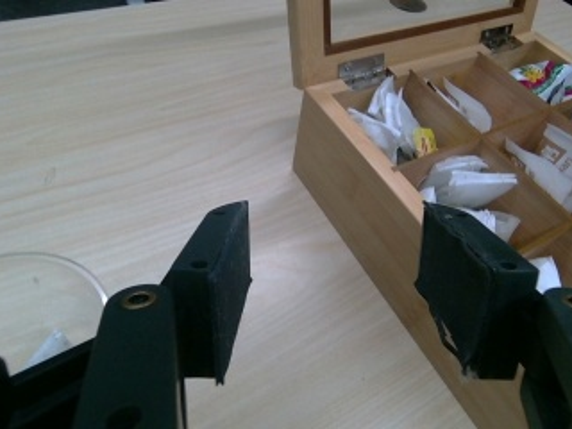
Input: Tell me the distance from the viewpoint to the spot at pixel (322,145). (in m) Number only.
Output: 0.249
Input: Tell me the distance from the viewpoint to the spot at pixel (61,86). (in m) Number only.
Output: 0.339
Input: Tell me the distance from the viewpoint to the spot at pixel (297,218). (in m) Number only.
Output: 0.275
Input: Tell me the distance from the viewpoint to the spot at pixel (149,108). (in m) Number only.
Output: 0.332
